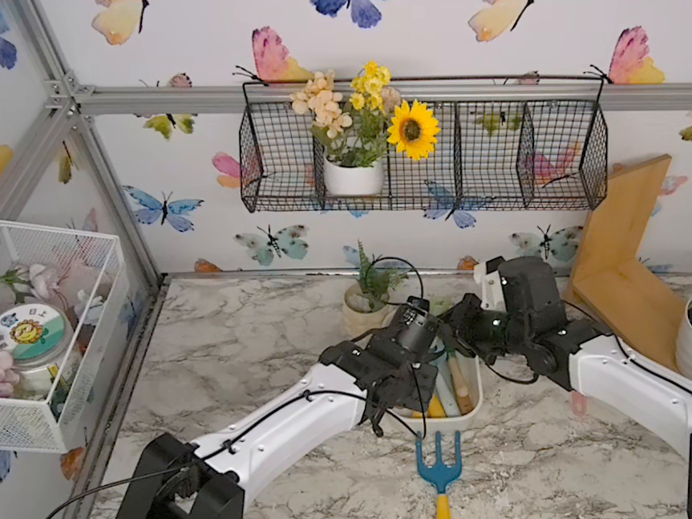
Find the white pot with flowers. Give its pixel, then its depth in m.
(352, 127), 0.881 m
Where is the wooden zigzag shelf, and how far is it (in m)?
(641, 305), 1.089 m
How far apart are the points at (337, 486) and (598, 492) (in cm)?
40.9
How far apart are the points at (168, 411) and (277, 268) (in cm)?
37.2
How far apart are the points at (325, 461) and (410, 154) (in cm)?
49.5
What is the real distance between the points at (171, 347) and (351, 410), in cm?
65.7
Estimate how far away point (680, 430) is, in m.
0.548
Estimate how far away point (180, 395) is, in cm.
106.2
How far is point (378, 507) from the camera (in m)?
0.927
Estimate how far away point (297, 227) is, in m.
1.189
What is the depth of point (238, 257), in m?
1.239
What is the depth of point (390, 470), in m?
0.964
